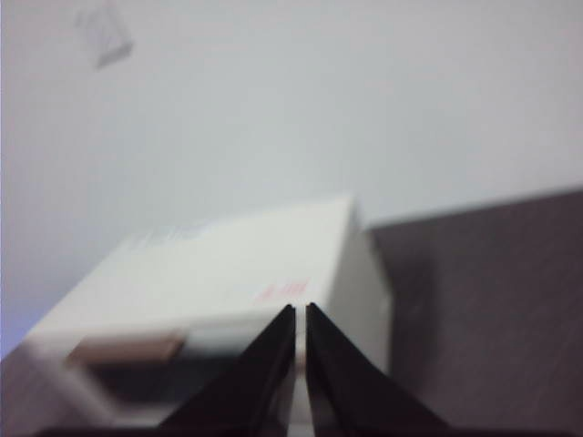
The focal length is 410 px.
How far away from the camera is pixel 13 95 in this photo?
826 mm

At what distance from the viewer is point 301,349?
0.332 meters

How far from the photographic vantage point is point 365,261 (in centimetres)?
46.3

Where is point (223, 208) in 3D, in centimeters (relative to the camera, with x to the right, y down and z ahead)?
(-15.9, -1.8, 86.8)

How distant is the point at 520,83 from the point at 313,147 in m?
0.345

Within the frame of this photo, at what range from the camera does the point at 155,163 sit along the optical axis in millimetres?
844

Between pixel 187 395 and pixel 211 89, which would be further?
pixel 211 89

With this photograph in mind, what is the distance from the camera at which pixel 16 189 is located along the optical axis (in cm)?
97.1

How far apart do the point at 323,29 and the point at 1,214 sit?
909 millimetres

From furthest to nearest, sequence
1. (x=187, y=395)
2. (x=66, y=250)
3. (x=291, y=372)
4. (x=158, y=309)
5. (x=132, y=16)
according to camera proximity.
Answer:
1. (x=66, y=250)
2. (x=132, y=16)
3. (x=187, y=395)
4. (x=158, y=309)
5. (x=291, y=372)

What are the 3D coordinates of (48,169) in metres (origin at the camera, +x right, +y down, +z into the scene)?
(-0.553, -0.105, 0.914)

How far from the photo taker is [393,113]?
69.8 cm

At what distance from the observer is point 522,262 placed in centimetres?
58.5

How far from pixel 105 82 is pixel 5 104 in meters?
0.248

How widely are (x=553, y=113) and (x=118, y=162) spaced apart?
80.4 centimetres

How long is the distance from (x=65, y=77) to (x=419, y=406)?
90.2cm

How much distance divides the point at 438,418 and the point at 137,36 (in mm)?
799

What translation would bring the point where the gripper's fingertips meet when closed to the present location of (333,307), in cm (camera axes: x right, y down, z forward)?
(2.8, 4.4, 21.1)

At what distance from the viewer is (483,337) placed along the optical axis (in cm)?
49.9

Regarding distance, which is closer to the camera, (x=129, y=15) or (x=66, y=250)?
(x=129, y=15)

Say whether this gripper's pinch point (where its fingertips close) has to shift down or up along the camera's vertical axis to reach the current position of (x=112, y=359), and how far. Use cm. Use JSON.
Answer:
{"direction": "down", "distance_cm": 10.2}

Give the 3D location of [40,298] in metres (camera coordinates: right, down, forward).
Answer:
(-0.728, 0.229, 1.164)

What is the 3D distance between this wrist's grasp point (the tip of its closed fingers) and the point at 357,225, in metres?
0.349

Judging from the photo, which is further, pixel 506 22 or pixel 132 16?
pixel 132 16

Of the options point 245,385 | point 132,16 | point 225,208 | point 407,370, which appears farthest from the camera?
point 225,208

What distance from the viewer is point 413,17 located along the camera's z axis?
620mm

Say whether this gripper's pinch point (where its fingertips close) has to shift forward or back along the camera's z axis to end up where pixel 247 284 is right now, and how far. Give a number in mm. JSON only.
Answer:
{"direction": "forward", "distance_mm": 264}
